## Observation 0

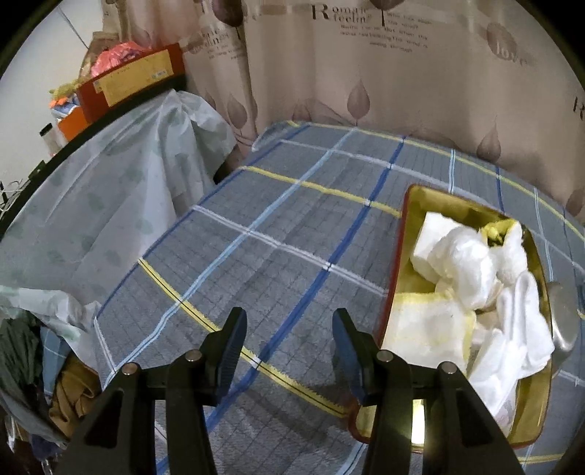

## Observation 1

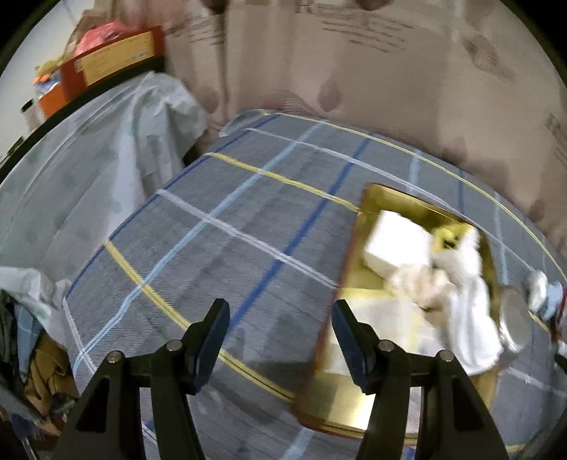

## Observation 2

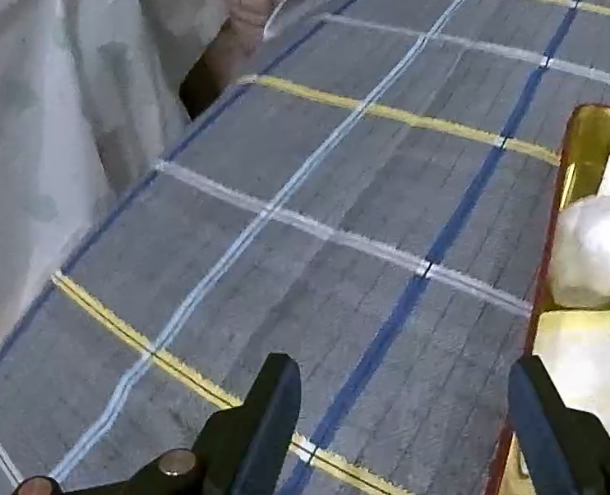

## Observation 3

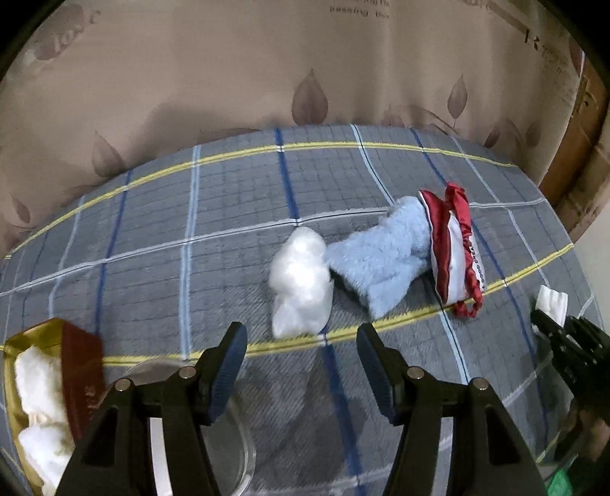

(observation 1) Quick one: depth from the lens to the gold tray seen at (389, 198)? Roughly 219 millimeters from the viewpoint.
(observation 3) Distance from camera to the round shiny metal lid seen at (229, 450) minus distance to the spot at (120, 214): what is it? Depth difference is -108 millimeters.
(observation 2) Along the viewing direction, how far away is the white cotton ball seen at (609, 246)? The depth is 170 millimeters.
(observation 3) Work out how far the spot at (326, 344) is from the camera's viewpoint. Approximately 154 millimeters.
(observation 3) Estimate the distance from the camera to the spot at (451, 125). I'd say 303 millimeters.
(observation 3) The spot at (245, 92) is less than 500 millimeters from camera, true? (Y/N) Y
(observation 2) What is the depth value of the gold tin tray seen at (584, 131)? Estimated at 237 millimeters.
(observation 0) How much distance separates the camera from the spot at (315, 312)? Close to 182 millimeters.
